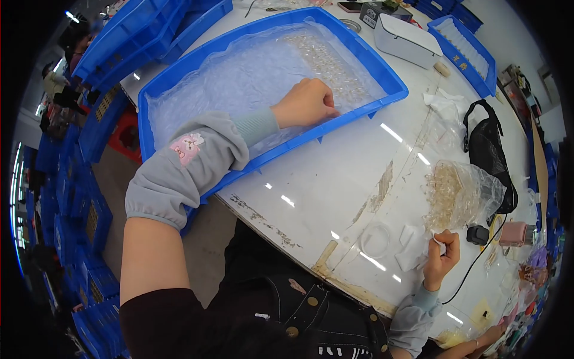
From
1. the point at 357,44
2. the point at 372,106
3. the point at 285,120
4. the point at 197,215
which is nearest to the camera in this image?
the point at 285,120

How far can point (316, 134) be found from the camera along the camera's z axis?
275 millimetres

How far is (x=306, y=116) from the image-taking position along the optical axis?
0.26 m

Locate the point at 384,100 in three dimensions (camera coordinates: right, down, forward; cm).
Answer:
(17.0, -15.4, 27.9)

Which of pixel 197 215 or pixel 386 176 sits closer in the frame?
pixel 386 176

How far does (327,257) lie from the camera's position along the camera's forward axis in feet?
1.06

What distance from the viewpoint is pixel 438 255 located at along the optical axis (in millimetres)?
229

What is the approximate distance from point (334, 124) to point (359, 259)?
0.25m

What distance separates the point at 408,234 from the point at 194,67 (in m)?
0.65

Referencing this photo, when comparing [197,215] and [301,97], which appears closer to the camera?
[301,97]

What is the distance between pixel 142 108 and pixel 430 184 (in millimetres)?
704

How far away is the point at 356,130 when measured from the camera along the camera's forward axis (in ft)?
1.14

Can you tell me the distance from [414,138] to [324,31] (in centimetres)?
34.9

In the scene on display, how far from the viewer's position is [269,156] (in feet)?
0.91

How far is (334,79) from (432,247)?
0.40 metres

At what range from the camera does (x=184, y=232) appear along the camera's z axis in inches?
38.50

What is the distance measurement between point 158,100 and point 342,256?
0.59 meters

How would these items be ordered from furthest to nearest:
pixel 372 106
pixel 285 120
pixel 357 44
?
pixel 357 44 > pixel 372 106 > pixel 285 120

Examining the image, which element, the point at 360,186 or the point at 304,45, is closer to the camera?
the point at 360,186

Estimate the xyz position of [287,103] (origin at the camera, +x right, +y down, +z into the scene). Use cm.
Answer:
(-0.6, -12.0, 25.0)

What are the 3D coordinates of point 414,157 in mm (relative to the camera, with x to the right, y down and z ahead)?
(271, -61, 335)

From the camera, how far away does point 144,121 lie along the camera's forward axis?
30.9cm

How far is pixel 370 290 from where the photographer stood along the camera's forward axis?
31.3 centimetres
